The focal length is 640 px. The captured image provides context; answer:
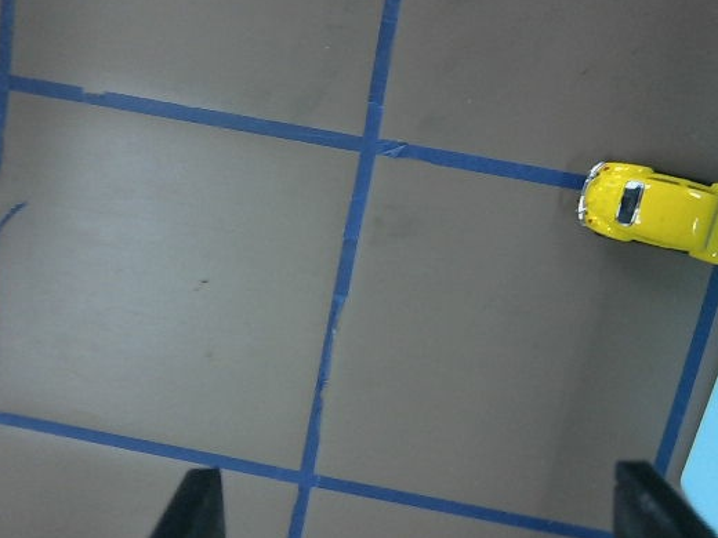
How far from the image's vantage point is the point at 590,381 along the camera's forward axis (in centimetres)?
43.5

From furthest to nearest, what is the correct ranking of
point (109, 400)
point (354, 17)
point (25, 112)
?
point (109, 400) → point (25, 112) → point (354, 17)

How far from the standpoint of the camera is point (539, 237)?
1.367ft

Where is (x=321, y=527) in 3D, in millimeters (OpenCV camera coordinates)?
(-28, 189, 476)

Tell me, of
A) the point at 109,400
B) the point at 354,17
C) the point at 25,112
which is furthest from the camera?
the point at 109,400

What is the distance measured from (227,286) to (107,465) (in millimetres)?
167

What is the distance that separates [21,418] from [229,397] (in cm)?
15.8

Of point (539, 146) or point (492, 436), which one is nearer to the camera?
point (539, 146)

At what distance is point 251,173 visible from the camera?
421 millimetres

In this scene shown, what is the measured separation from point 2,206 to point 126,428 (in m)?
0.178

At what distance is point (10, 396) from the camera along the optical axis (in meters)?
0.472

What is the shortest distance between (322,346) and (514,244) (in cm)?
14.7

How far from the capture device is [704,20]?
1.241ft

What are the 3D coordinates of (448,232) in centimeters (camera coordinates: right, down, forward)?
(5.8, -2.4, 42.0)

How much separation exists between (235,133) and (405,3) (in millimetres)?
135

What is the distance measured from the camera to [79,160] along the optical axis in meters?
0.428

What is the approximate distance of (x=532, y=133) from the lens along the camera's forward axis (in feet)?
1.318

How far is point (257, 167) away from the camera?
1.378 ft

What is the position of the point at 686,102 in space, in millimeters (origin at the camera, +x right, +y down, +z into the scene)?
(203, -103, 391)

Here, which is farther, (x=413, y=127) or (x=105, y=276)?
(x=105, y=276)

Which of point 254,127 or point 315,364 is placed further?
point 315,364

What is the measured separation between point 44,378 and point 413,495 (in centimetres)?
27.7

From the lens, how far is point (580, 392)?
0.437 metres
